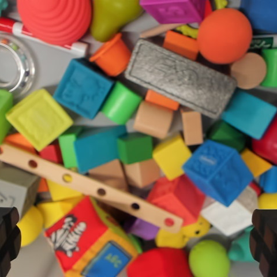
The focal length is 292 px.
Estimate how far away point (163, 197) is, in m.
0.391
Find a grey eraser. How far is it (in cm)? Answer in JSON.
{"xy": [187, 78], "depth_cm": 34.9}
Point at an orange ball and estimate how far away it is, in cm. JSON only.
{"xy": [224, 36], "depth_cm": 31.8}
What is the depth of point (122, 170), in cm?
42.8
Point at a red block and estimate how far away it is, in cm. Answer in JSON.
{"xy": [182, 197], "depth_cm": 39.0}
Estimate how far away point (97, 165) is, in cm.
40.2
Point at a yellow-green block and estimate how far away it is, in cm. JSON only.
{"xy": [39, 118], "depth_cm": 36.2}
